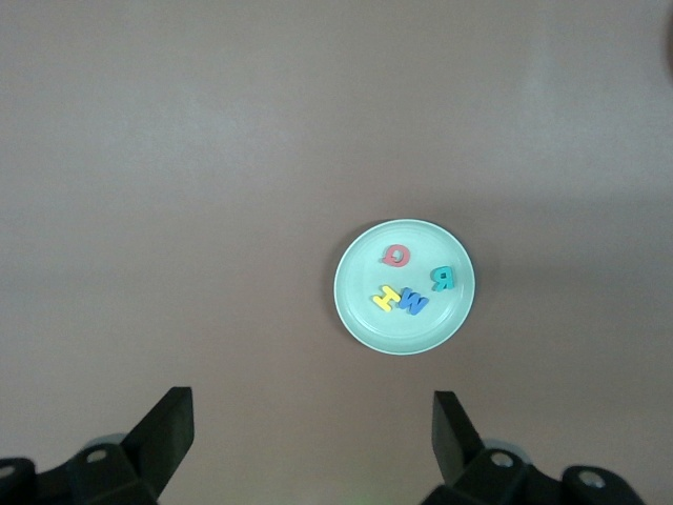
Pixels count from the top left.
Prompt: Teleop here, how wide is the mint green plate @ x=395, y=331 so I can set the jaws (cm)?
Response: 19.8

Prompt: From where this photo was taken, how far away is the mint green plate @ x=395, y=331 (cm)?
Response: 60.9

